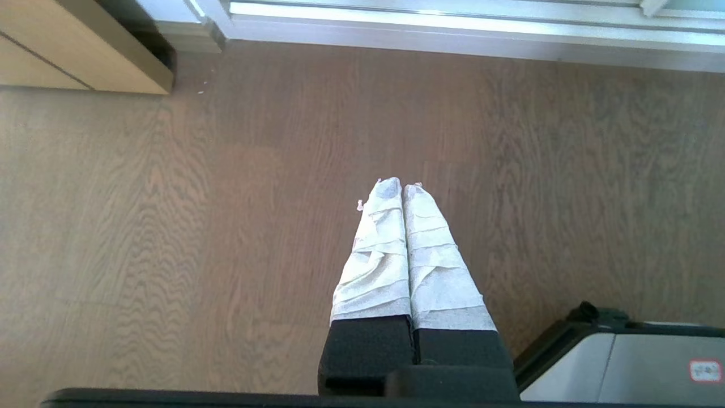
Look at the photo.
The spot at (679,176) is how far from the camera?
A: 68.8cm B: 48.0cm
A
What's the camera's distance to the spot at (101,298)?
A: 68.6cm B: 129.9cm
A
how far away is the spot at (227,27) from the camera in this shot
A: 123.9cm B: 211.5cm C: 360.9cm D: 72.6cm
D
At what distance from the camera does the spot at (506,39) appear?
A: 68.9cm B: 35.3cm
A
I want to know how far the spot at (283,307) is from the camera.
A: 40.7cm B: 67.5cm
B
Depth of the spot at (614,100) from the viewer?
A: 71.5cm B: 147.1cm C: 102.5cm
A
